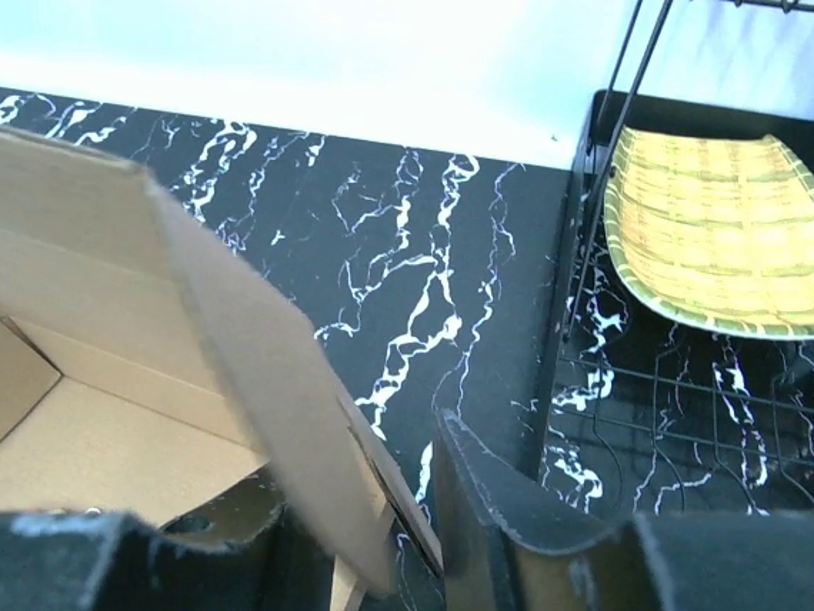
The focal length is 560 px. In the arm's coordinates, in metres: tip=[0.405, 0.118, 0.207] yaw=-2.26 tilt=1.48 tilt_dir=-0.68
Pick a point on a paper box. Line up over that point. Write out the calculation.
Paper box: pixel (140, 370)
Where the gripper would land: (400, 583)
Gap right in the image ≈ -0.141 m
Gap up in the image ≈ 0.096 m
Image right, in the arm's axes = (cos(yaw), sin(yaw)) = (cos(-2.26), sin(-2.26)) = (-0.636, -0.772)
Image up, in the arm's axes = (-sin(yaw), cos(yaw)) = (0.772, -0.636)
Move = gap right × image right + gap up × image up = -0.141 × (-0.636, -0.772) + 0.096 × (0.772, -0.636) = (0.164, 0.048) m
Target = tip + move = (0.405, 0.118) + (0.164, 0.048) = (0.569, 0.166) m
Distance to move = √(0.164² + 0.048²) = 0.171 m
Lined up before moving (within 0.02 m)? 0.171 ≥ 0.02, so no
